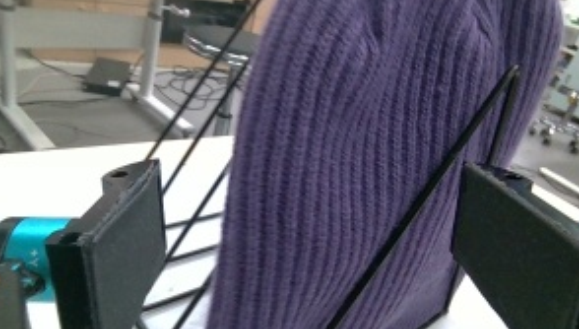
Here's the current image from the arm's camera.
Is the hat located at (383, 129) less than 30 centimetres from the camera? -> Yes
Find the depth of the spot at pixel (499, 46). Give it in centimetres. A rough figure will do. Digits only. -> 17
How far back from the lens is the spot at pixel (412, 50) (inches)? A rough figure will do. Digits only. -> 6
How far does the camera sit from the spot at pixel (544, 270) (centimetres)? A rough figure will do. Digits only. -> 8
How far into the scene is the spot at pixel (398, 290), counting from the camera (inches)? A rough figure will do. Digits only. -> 8
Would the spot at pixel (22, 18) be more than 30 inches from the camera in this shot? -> Yes
